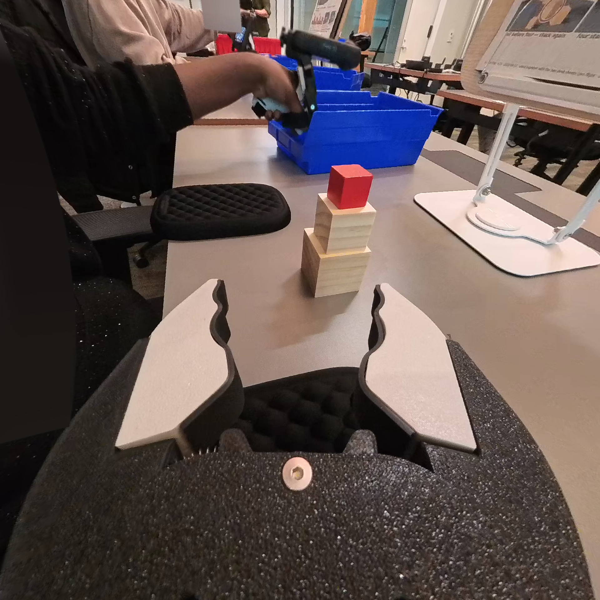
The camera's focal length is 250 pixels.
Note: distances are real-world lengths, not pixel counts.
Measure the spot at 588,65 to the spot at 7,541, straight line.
0.608 metres
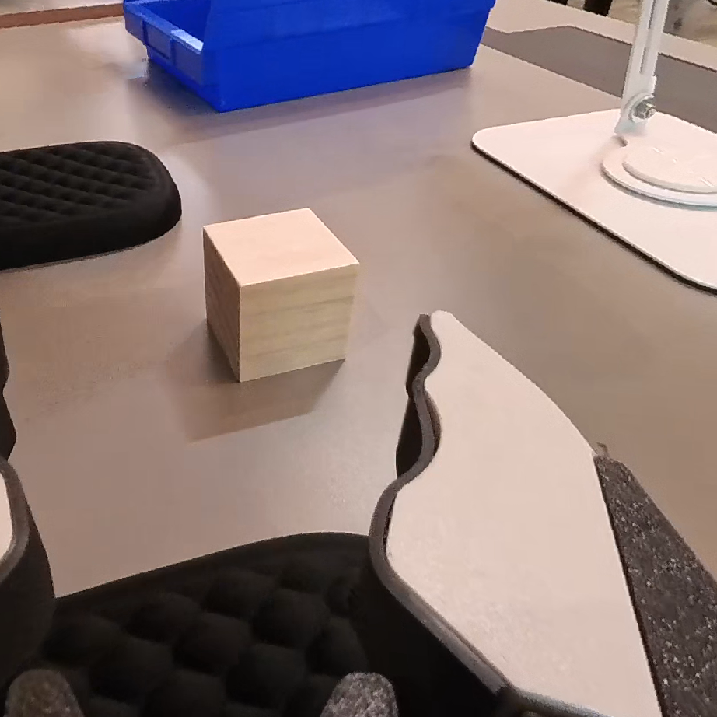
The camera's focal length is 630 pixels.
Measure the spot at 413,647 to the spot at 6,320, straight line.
0.274 metres
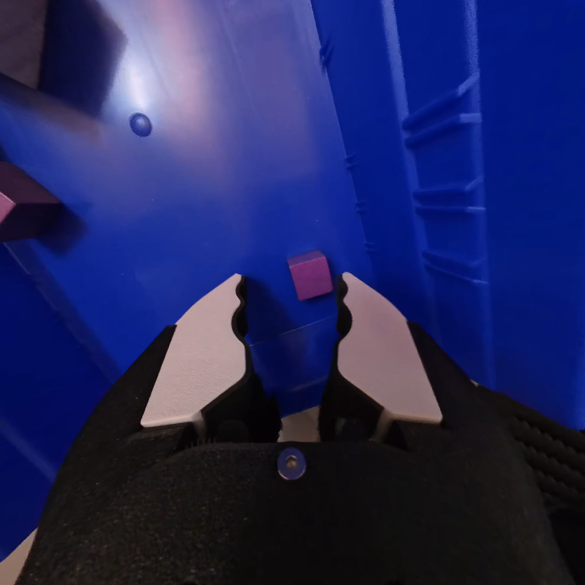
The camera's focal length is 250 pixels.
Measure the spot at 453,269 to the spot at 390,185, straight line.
0.043 metres
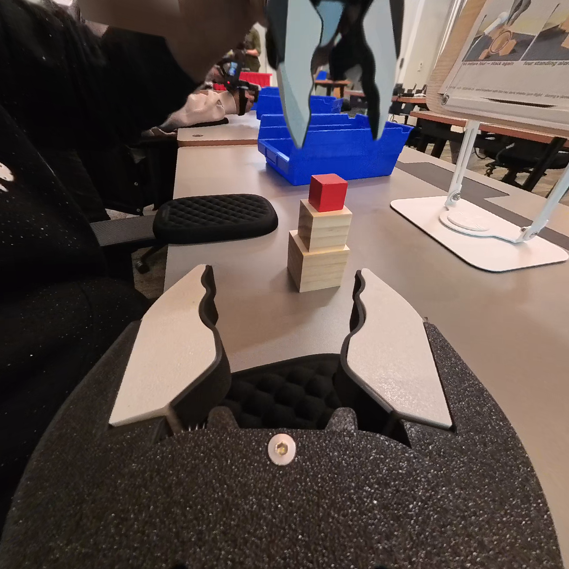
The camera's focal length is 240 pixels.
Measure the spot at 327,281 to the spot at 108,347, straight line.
0.227 metres
